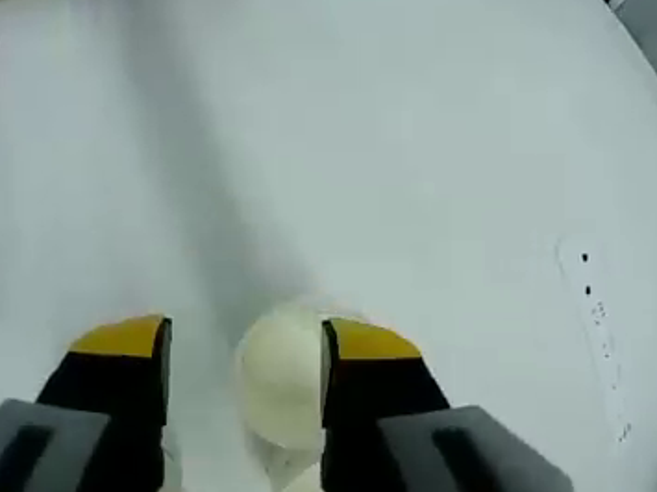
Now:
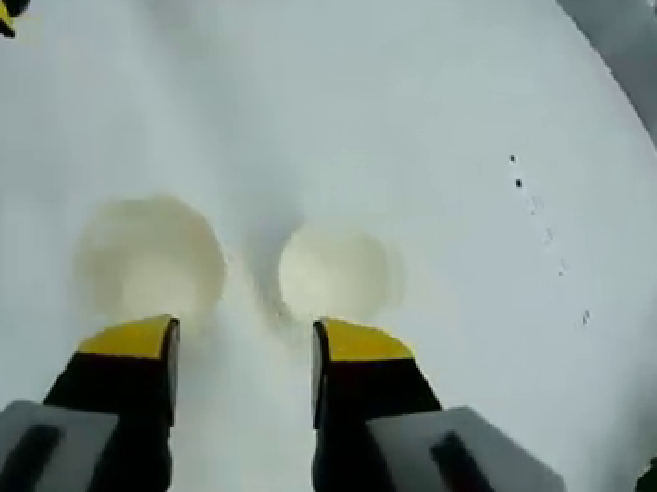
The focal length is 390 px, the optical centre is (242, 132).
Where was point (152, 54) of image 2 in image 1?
[137, 132]
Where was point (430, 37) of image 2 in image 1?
[495, 91]
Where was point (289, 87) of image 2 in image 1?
[316, 181]
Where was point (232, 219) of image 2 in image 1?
[227, 369]
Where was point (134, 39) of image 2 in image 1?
[115, 109]
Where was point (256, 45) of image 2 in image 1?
[275, 116]
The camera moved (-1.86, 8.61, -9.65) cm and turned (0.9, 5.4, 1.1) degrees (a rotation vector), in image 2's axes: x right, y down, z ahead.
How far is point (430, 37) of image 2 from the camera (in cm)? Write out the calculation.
Same point in image 1: (495, 91)
Lens distortion: too large to triangulate
Estimated depth ≈ 47.4 cm
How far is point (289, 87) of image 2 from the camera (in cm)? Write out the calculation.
Same point in image 1: (316, 181)
Lens distortion: small
Corrected for the turn = (316, 181) rotated by (-0.9, -5.4, -1.1) degrees = (280, 185)
Disparity in y = 185 − 87 = 98 px
Pixels from centre = 185 − 132 = 53 px
Depth = (focal length × move down − pixels from centre × move ahead) ÷ disparity = (390 × 8.61 − 53 × (-9.65)) ÷ 98 = (3357.9 − (-511.45)) ÷ 98 = 3869.35 ÷ 98 = 39.5 cm
